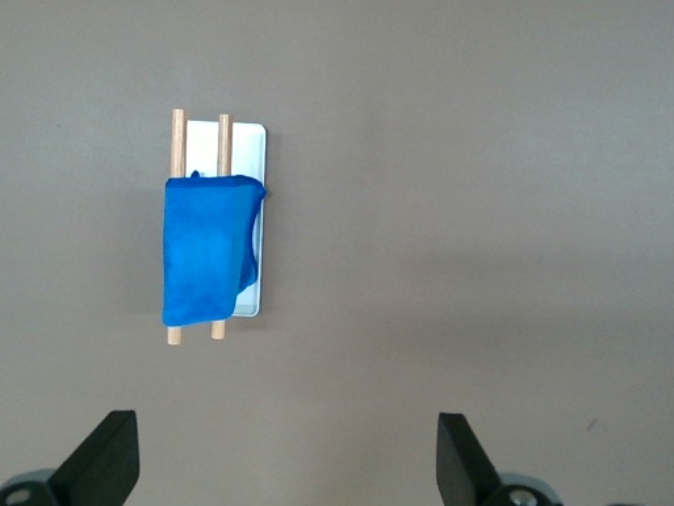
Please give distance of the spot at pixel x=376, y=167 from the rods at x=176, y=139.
~24.8 cm

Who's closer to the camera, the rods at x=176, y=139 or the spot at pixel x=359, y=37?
the rods at x=176, y=139

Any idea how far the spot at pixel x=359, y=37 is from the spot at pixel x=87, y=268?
~44.9 cm

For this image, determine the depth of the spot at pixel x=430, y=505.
~69.1 cm

